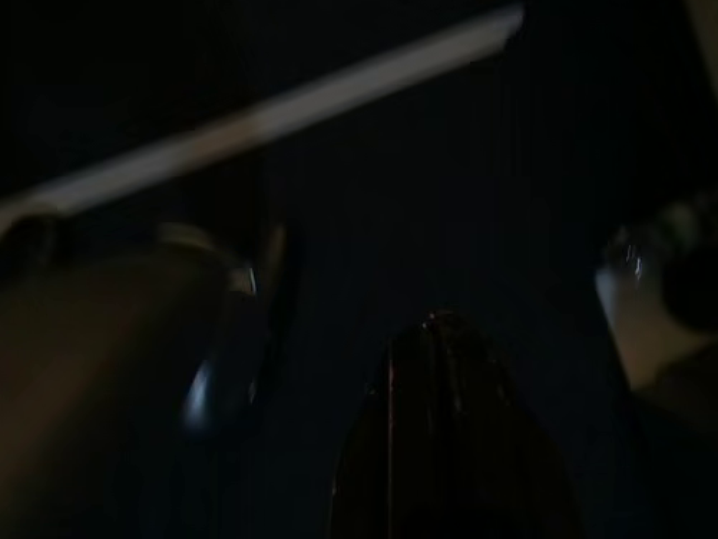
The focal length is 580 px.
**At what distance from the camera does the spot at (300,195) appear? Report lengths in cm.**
64.4 cm.

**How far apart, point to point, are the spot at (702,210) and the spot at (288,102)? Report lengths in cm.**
48.4 cm.

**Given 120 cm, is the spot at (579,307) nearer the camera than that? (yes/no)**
Yes.

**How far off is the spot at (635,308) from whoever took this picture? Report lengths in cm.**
67.5 cm.

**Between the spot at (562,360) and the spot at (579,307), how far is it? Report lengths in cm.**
6.6 cm.

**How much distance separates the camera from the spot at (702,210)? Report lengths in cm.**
63.2 cm.

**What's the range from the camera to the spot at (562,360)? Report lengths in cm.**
67.4 cm.

